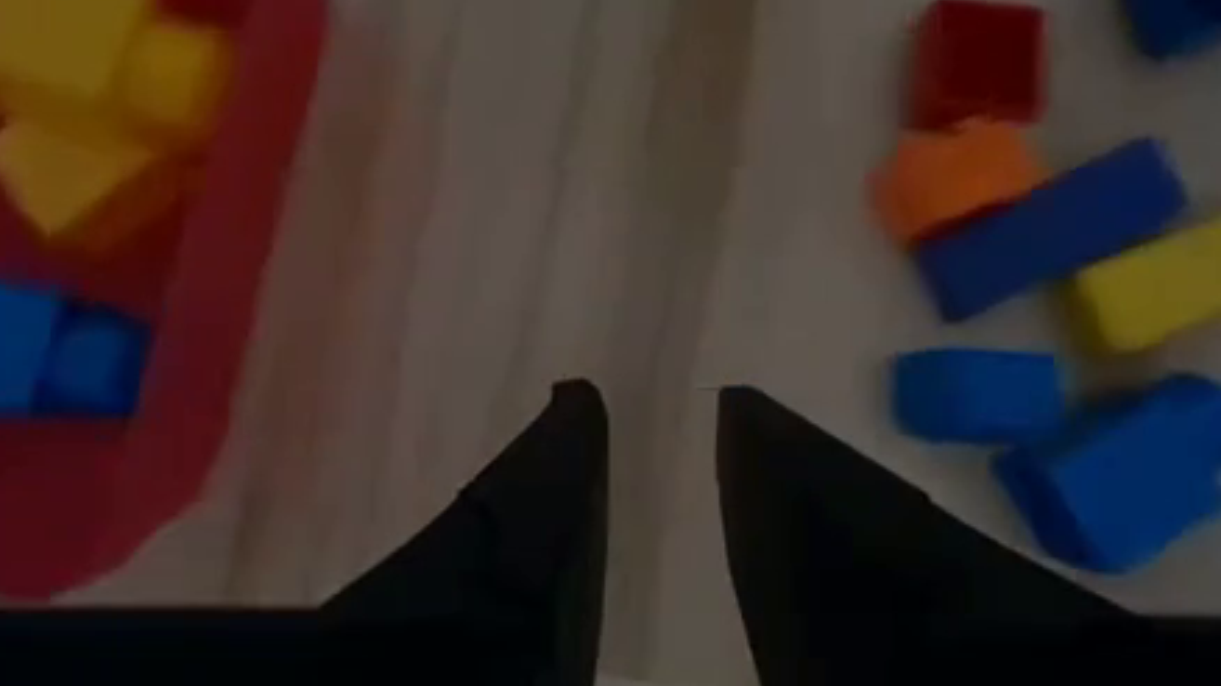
Where should a robot be, left or right of the small blue block at (979, 397), to pull it away from the side edge of the picture it's nearest?

left

If a horizontal line sweeps up the photo from its bottom edge, which would it touch first, the long blue block at (1102, 210) or the small blue block at (979, 397)?

the small blue block

